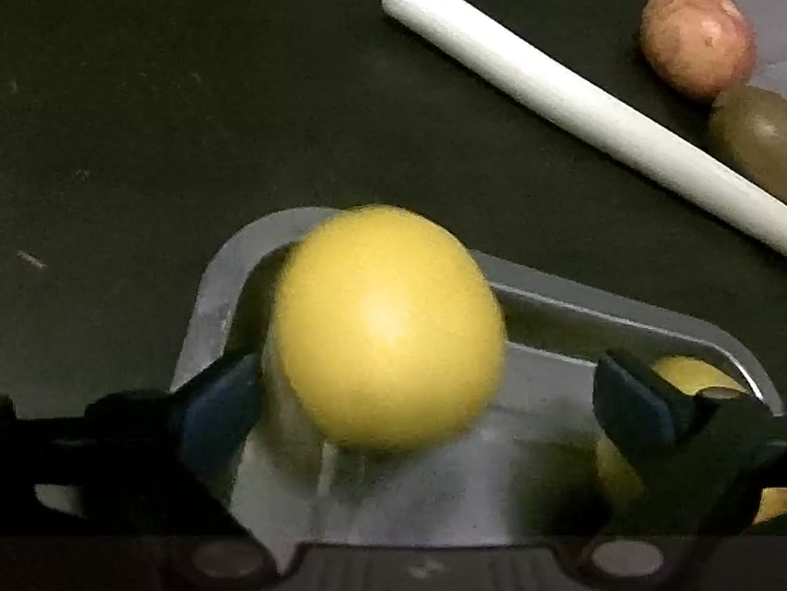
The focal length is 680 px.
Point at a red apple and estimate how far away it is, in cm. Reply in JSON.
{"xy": [698, 39], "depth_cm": 33.3}
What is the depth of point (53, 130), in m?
0.199
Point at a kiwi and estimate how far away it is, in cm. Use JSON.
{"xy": [764, 142], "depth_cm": 30.4}
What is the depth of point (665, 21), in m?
0.343
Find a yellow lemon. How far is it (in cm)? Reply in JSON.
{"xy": [390, 326], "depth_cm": 14.1}
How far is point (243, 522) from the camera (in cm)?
15.6
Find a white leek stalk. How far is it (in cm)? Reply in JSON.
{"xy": [606, 115], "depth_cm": 28.6}
